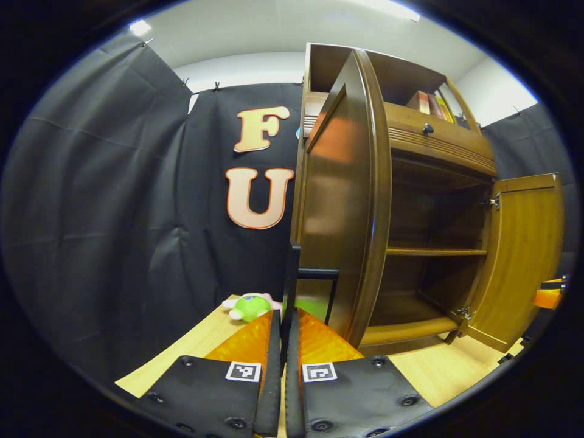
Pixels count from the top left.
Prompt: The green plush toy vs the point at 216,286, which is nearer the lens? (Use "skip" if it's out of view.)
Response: Looks like the green plush toy.

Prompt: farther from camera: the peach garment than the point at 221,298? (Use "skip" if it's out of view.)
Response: skip

